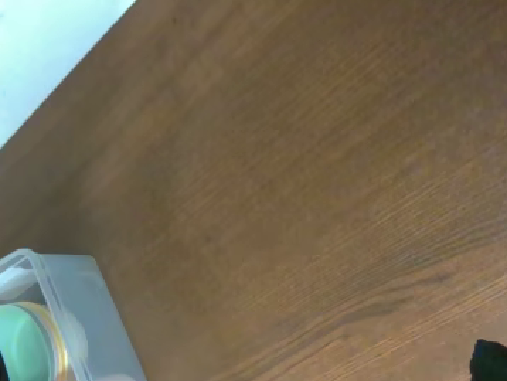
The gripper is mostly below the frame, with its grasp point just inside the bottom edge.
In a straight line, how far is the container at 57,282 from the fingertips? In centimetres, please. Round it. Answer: 40
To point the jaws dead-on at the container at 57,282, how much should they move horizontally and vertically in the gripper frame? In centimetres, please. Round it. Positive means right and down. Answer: (-17, 19)
